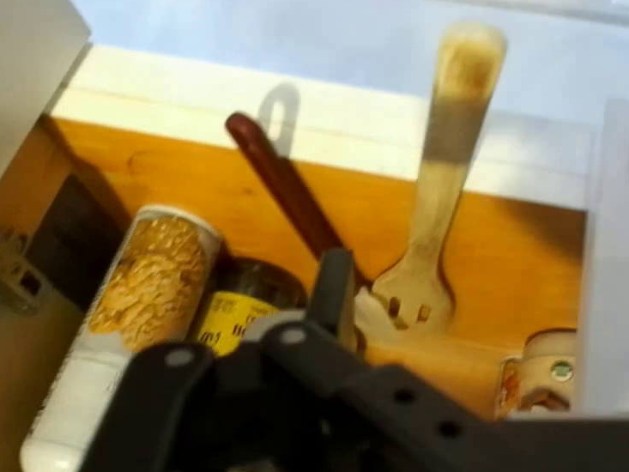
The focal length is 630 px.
Input: Depth estimate for pixel [583, 445], please. (in m) Round it.
Output: about 0.09m
Input: Depth estimate for the open cabinet at [517, 268], please. (in m) Round it.
Output: about 0.34m
Input: Depth estimate for the pale wooden fork-like utensil at [440, 182], please. (in m) Round it.
Output: about 0.27m
